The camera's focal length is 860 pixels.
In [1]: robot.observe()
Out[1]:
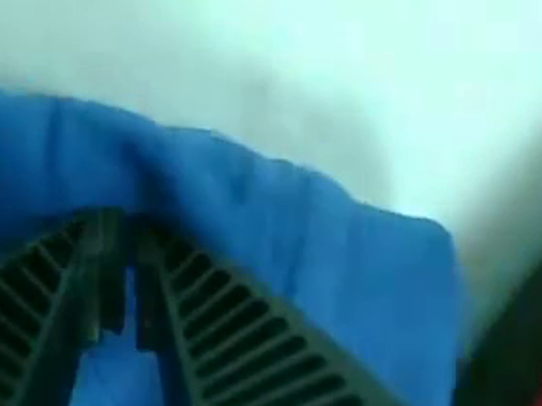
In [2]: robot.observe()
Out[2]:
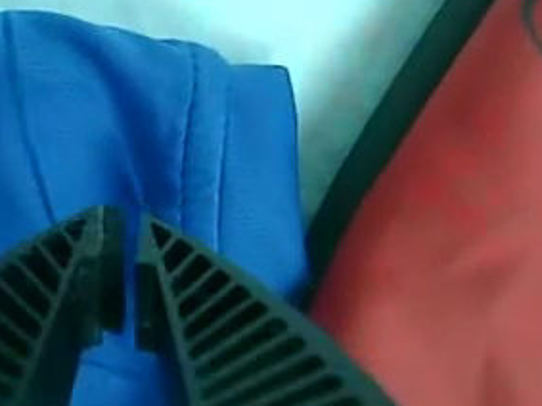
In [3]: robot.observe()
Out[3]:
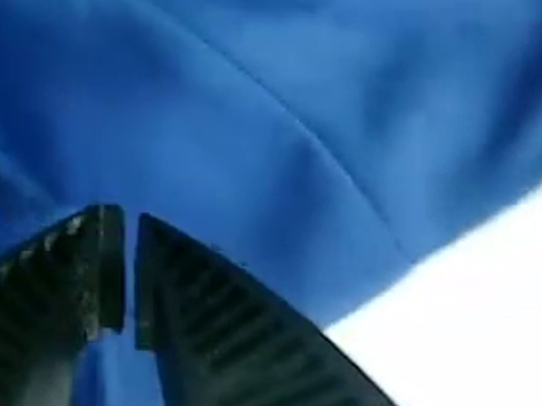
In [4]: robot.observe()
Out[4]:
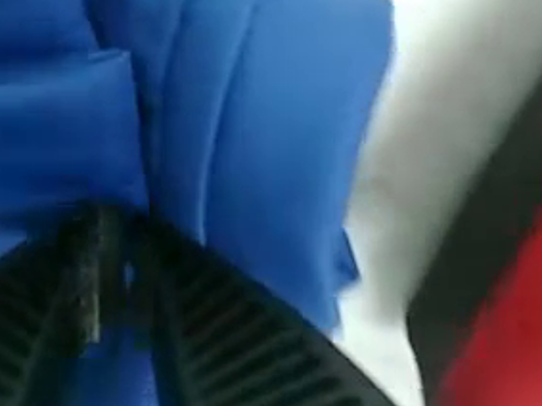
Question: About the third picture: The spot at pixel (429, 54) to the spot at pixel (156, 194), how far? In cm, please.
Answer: 5.7 centimeters.

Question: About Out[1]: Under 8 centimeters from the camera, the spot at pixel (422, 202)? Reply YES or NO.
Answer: NO.

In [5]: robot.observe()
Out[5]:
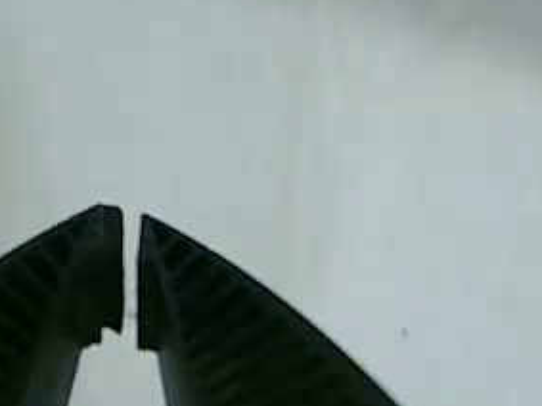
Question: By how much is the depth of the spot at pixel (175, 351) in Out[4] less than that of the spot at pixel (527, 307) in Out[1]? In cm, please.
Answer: 4.9 centimeters.

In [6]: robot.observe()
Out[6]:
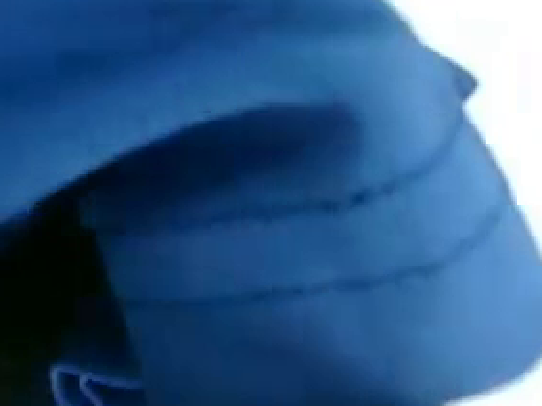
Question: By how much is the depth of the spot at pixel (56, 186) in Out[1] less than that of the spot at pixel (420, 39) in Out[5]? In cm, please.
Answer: 5.4 centimeters.

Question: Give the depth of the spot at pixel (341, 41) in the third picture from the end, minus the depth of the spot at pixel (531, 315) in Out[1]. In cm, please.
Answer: -3.7 centimeters.

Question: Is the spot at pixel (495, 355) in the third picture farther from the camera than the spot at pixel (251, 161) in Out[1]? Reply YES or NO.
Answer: YES.

